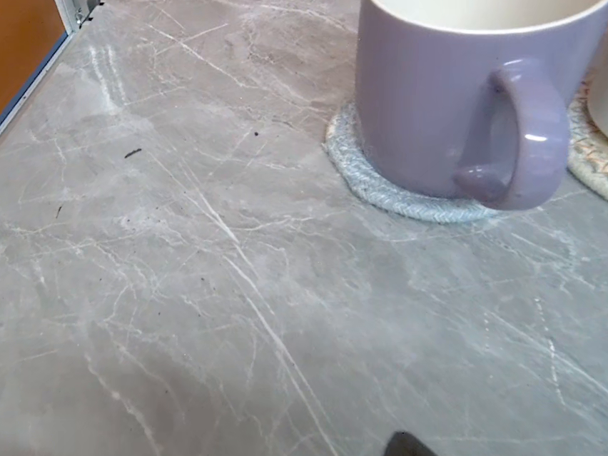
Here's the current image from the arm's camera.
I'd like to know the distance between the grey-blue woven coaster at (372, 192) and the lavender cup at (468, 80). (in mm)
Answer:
The distance is about 77 millimetres.
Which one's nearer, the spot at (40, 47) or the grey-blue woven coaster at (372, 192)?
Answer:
Looks like the grey-blue woven coaster at (372, 192).
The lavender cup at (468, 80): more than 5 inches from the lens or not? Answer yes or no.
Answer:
yes
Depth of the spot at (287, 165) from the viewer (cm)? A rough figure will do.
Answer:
The depth is 28 centimetres.
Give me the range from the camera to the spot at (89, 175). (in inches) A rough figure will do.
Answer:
The spot at (89, 175) sits about 11 inches away.
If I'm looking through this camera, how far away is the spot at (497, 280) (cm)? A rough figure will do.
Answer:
Estimated at 24 centimetres.
